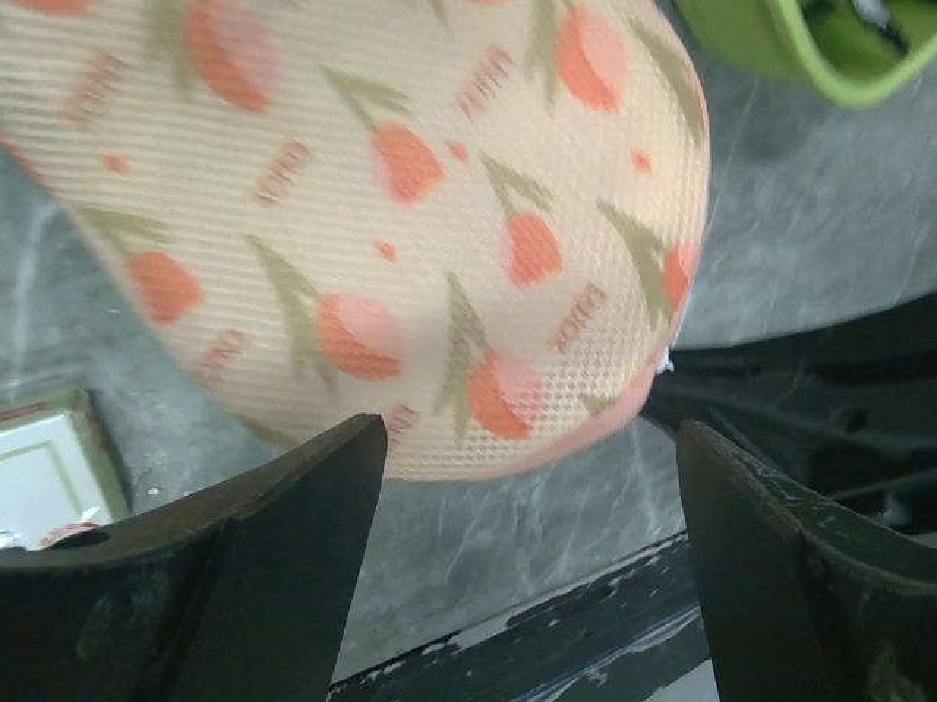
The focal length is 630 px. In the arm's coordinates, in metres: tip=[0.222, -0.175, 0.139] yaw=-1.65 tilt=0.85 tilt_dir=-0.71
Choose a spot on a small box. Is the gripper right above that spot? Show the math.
Small box: at (30, 489)
Where the gripper would land: (453, 385)
Offset right in the image ≈ -0.107 m
Offset up in the image ≈ -0.029 m
Image right, in the arm's axes = (cos(yaw), sin(yaw)) = (cos(-1.65), sin(-1.65)) = (-0.079, -0.997)
Image up, in the arm's axes = (-sin(yaw), cos(yaw)) = (0.997, -0.079)
Move = offset right · image right + offset up · image up = -0.107 · (-0.079, -0.997) + (-0.029) · (0.997, -0.079) = (-0.020, 0.109) m
New position = tip + move = (0.222, -0.175) + (-0.020, 0.109) = (0.202, -0.066) m
Length of the move = √((-0.020)² + 0.109²) = 0.111 m
Lined up (within 0.02 m)? 0.111 ≥ 0.02, so no
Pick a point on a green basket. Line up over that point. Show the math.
Green basket: at (861, 73)
Where the gripper would land: (453, 385)
Offset right in the image ≈ 0.209 m
Offset up in the image ≈ 0.111 m
Image right, in the arm's axes = (cos(yaw), sin(yaw)) = (cos(-1.65), sin(-1.65)) = (-0.079, -0.997)
Image up, in the arm's axes = (-sin(yaw), cos(yaw)) = (0.997, -0.079)
Move = offset right · image right + offset up · image up = 0.209 · (-0.079, -0.997) + 0.111 · (0.997, -0.079) = (0.094, -0.217) m
New position = tip + move = (0.222, -0.175) + (0.094, -0.217) = (0.316, -0.392) m
Length of the move = √(0.094² + (-0.217)²) = 0.236 m
Lined up to begin with (within 0.02 m)? 0.236 ≥ 0.02, so no
